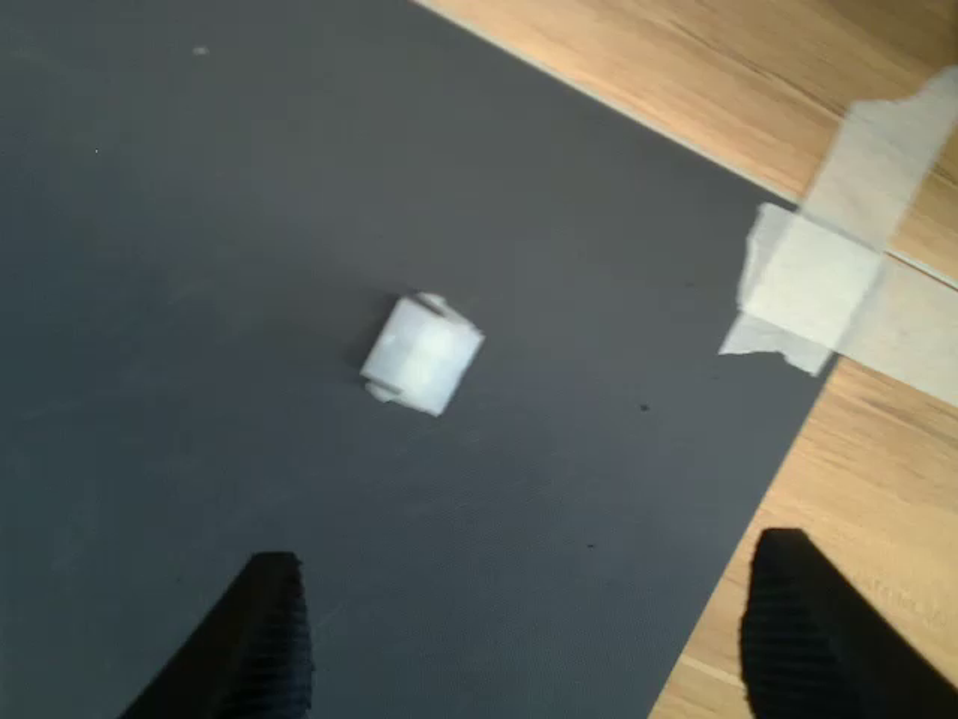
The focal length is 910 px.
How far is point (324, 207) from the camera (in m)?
0.249
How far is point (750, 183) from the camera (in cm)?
26.1
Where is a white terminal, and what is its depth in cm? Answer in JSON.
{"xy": [424, 351], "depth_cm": 25.2}
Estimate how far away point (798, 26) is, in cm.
25.5
